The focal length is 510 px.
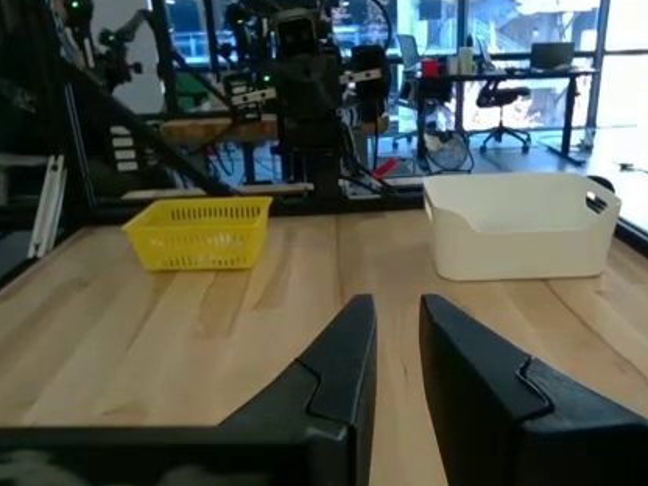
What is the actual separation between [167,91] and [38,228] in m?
1.458

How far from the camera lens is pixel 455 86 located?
398.3 cm

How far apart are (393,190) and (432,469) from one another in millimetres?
530

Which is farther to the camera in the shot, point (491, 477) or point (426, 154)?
point (426, 154)

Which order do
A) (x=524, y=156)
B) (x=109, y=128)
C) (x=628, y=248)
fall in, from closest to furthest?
(x=628, y=248)
(x=109, y=128)
(x=524, y=156)

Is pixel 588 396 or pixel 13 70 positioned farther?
pixel 13 70

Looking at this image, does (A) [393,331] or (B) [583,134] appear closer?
(A) [393,331]

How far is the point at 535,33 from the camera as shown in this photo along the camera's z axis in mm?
4046

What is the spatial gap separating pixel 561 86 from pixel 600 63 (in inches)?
14.33

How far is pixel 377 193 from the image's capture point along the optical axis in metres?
0.773

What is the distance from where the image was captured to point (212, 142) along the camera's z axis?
5.551ft

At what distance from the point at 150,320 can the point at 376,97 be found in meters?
0.345

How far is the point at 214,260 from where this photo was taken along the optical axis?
0.583 m

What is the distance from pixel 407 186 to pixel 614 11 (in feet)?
14.025

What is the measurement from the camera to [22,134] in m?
0.785

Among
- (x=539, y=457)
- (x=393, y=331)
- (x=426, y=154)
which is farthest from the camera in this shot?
(x=426, y=154)

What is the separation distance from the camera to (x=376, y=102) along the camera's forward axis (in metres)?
0.595

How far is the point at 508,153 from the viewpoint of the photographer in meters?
4.162

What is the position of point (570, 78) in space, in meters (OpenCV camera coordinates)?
(2.054, -1.368, 4.057)

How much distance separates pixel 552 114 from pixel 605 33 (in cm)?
75.1

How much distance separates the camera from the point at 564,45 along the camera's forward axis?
394.8 centimetres

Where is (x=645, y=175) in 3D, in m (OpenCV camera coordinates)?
(2.437, -0.513, 3.657)

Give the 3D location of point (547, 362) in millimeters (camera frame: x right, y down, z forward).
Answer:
(176, 94, 388)
